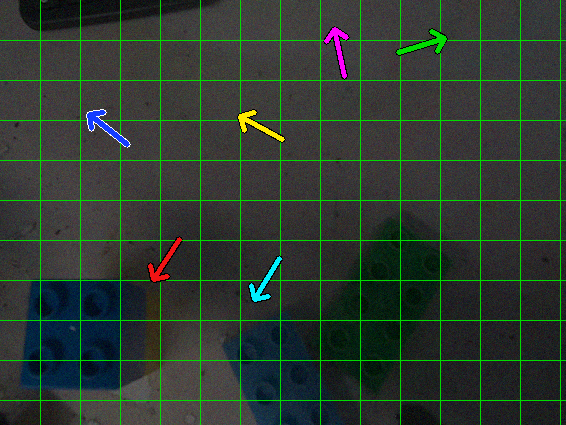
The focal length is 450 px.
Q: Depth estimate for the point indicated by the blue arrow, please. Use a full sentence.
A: From the lens, the point indicated by the blue arrow is about 240 millimeters away.
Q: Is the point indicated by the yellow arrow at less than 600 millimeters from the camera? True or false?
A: true
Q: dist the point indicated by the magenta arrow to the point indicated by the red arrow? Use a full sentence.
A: Going straight from the point indicated by the magenta arrow to the point indicated by the red arrow covers 167 millimeters.
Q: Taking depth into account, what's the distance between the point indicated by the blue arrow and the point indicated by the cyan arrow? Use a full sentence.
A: As the crow flies, the point indicated by the blue arrow to the point indicated by the cyan arrow is 132 millimeters.
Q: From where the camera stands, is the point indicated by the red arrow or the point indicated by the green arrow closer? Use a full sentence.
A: The nearer to the camera, of the point indicated by the red arrow and the point indicated by the green arrow, is the point indicated by the red arrow.
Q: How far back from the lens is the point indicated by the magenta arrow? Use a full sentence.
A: The camera's distance to the point indicated by the magenta arrow comes out to 267 millimeters.
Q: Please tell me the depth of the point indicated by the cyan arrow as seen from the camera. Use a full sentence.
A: The point indicated by the cyan arrow sits 228 millimeters from the camera.
